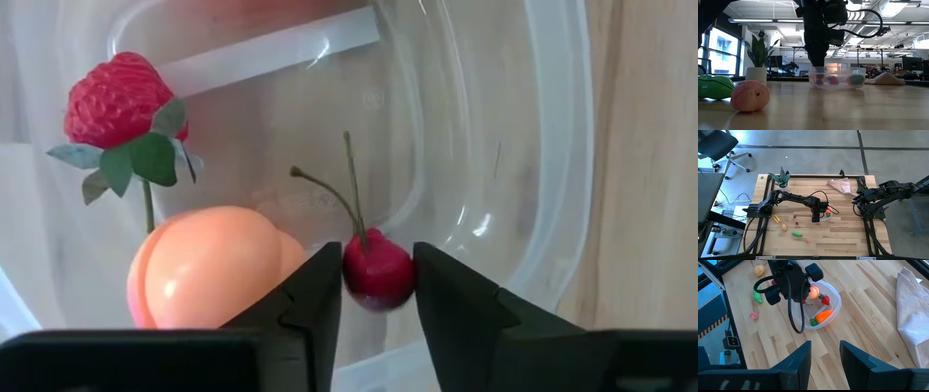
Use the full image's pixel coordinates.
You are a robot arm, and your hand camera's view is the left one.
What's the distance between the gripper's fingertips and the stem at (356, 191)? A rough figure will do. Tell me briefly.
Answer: The straight-line distance between the gripper tips and the stem at (356, 191) is 3cm.
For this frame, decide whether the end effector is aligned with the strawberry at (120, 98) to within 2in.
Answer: Nope.
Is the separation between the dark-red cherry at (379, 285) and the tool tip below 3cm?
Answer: Yep.
